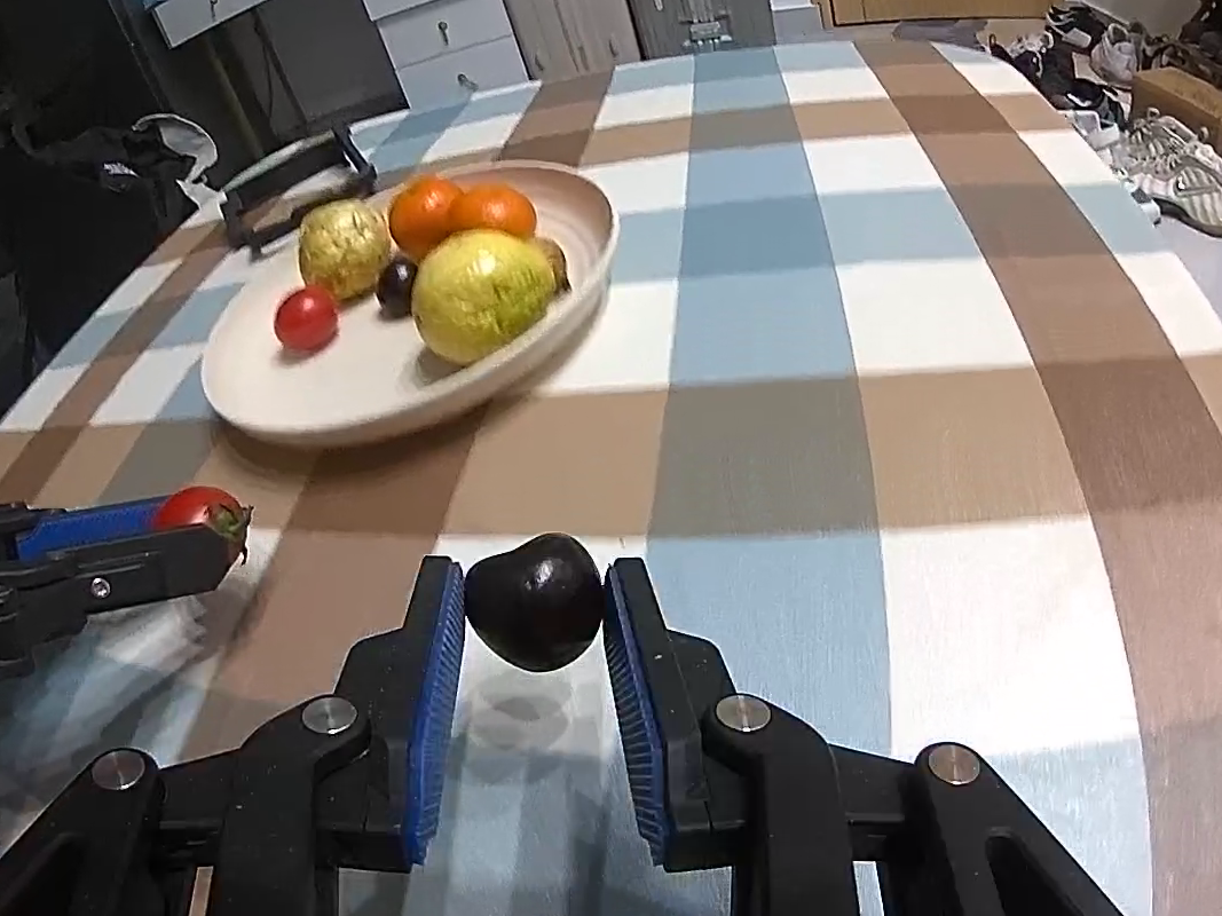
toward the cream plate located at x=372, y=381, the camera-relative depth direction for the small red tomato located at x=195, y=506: farther
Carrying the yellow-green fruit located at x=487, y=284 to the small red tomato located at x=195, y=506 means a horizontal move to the left in the frame.
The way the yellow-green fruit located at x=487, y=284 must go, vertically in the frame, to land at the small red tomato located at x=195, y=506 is down.
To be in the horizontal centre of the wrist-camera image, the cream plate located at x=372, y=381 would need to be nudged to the right.
